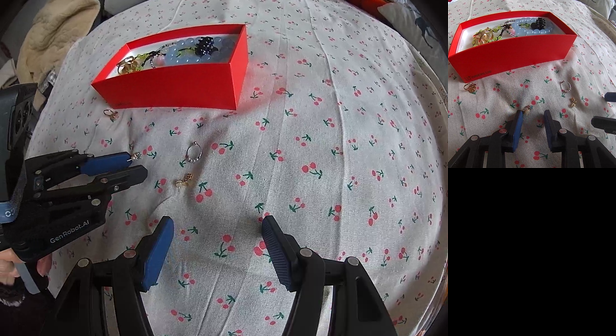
Operator: At what distance from the camera does the red box at [510, 55] appear? Answer in centimeters.
Robot: 11.6 cm
Operator: Tell me the distance from the viewpoint to the small flowered earring at [528, 109]. Answer in centimeters.
Robot: 11.9 cm
Operator: What is the distance between the black hair clip at [540, 23] and the small flowered earring at [528, 109], measured point to point? Answer in centimeters.
Robot: 13.7 cm
Operator: Quick one: depth of the cherry-print cloth at [598, 62]? Answer in centimeters.
Robot: 18.9 cm
Operator: Quick one: the point at [592, 124] nearer the lens than the point at [559, 50]?
Robot: yes
